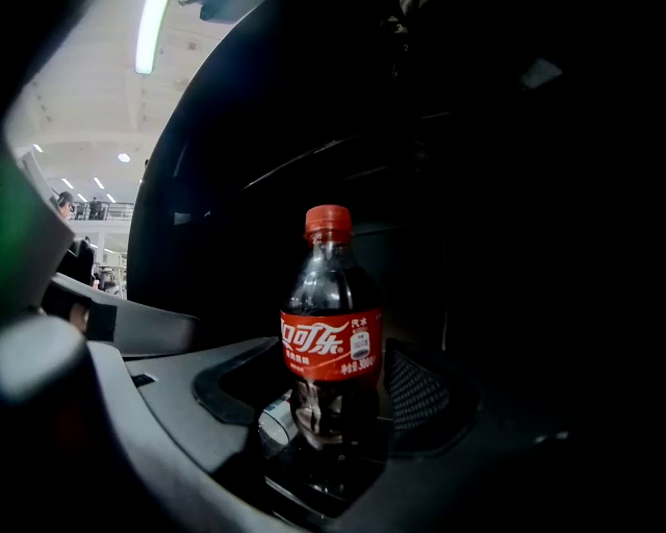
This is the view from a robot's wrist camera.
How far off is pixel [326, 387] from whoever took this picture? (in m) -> 0.06 m.
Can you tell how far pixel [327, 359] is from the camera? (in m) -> 0.07 m.
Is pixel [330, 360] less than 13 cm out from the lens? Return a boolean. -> True
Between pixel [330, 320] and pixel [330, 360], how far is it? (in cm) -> 2 cm.
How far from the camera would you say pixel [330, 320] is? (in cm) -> 7 cm.
